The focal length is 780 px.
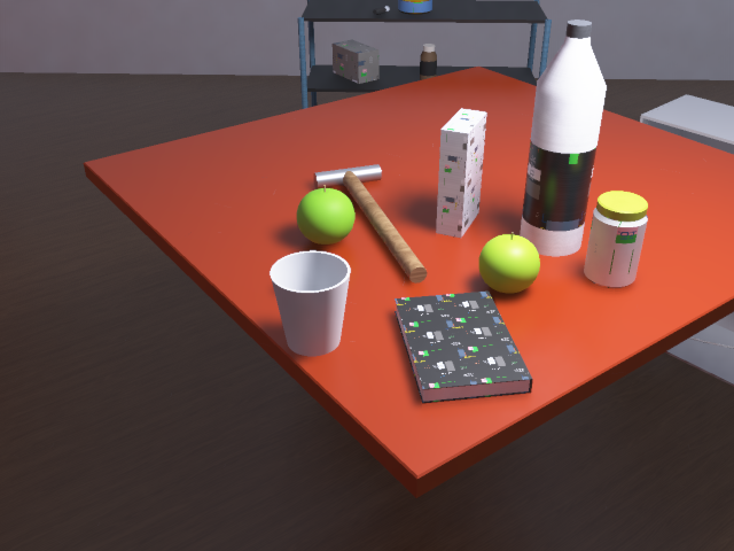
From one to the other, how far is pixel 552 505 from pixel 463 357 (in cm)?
100.0

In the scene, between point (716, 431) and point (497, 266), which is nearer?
point (497, 266)

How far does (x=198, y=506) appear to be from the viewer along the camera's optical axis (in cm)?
173.4

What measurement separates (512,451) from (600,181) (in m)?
0.807

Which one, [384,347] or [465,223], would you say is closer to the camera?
[384,347]

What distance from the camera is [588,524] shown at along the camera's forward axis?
1.689 metres

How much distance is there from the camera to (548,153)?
1.031 meters

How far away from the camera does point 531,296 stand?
1.015 metres

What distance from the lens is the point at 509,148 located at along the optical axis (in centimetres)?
143.5

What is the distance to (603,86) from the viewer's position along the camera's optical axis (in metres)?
0.998

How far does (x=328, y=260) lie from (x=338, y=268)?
1.7 centimetres

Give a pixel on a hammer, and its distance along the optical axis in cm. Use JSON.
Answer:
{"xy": [374, 214], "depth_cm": 116.4}

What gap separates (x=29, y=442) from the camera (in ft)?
6.259

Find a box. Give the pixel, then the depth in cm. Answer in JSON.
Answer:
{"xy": [460, 172], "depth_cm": 109.6}

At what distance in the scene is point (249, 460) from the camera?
1852mm

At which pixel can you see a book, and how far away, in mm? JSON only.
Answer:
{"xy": [460, 348], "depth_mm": 889}

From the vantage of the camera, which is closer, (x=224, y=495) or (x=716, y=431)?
(x=224, y=495)

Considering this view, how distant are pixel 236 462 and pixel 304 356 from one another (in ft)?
3.373

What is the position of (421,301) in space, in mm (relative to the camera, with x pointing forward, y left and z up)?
(972, -67, -32)

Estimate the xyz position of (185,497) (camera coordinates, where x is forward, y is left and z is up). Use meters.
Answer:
(1.757, 0.407, -0.497)

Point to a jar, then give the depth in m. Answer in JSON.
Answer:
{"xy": [616, 239], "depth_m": 0.988}
